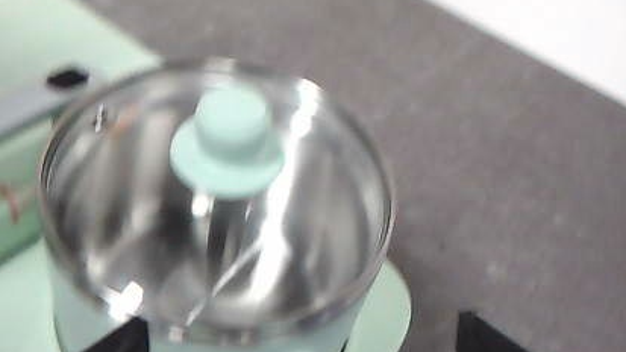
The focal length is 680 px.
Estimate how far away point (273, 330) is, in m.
0.258
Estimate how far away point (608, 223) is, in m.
0.547
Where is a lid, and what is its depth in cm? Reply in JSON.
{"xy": [190, 237], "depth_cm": 34.7}
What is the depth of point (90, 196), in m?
0.325
